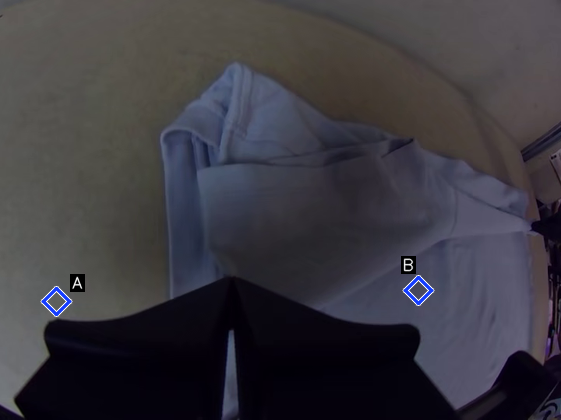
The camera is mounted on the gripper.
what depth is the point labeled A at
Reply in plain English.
It's 9.7 cm away.
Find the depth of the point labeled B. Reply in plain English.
I'd say 18.9 cm.
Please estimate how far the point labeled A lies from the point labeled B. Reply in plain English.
My estimate is 24.4 cm.
